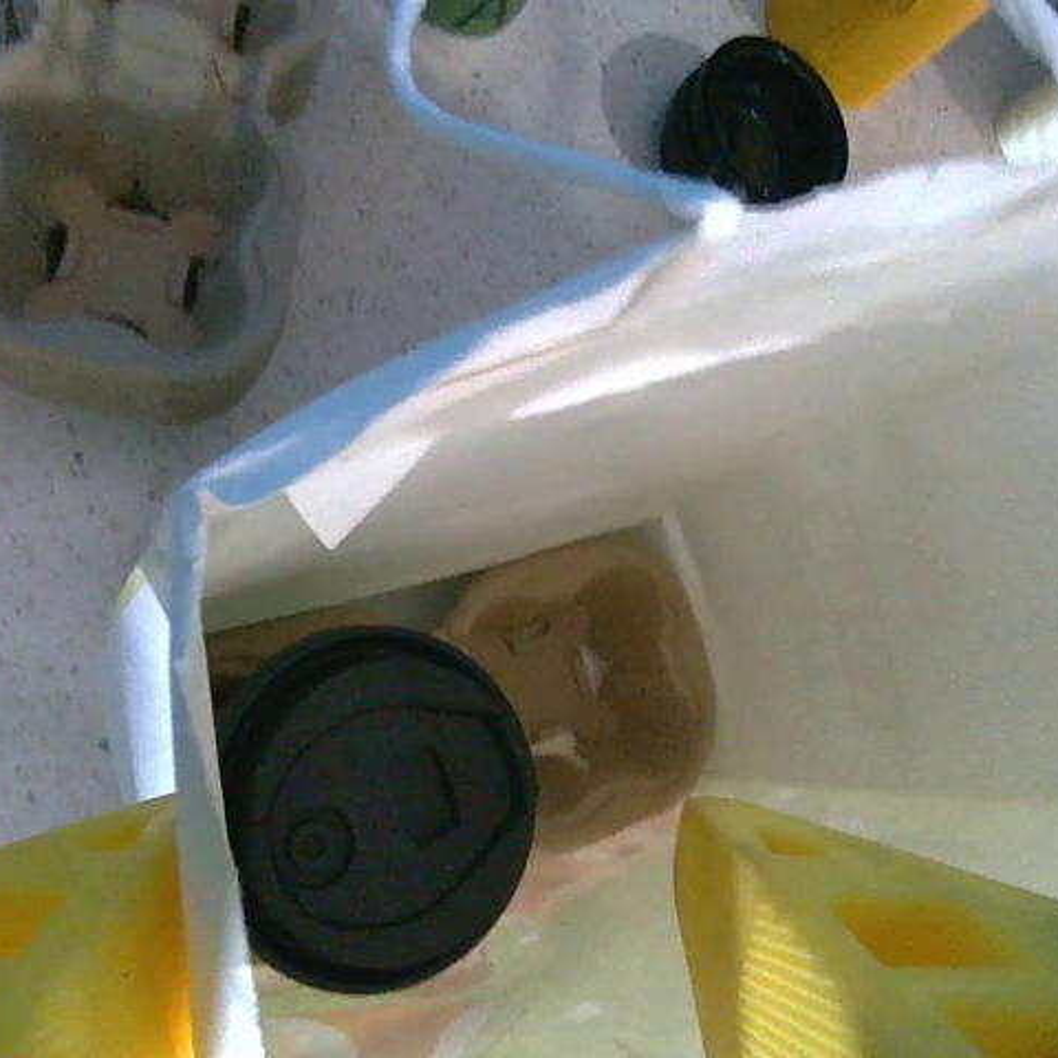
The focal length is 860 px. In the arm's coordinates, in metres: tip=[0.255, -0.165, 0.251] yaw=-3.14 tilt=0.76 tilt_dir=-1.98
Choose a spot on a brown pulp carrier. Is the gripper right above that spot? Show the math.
Brown pulp carrier: at (602, 662)
Where the gripper would land: (214, 750)
Offset right in the picture ≈ 0.150 m
Offset up in the picture ≈ 0.035 m
Picture right, in the arm's axes = (cos(yaw), sin(yaw)) = (cos(-3.14), sin(-3.14)) = (-1.000, -0.002)
Picture up, in the arm's axes = (-sin(yaw), cos(yaw)) = (0.002, -1.000)
Move = offset right · picture right + offset up · picture up = 0.150 · (-1.000, -0.002) + 0.035 · (0.002, -1.000) = (-0.150, -0.035) m
Goal = tip + move = (0.255, -0.165) + (-0.150, -0.035) = (0.105, -0.200) m
Distance to move = √((-0.150)² + (-0.035)²) = 0.154 m
Lined up (within 0.02 m)? 0.154 ≥ 0.02, so no
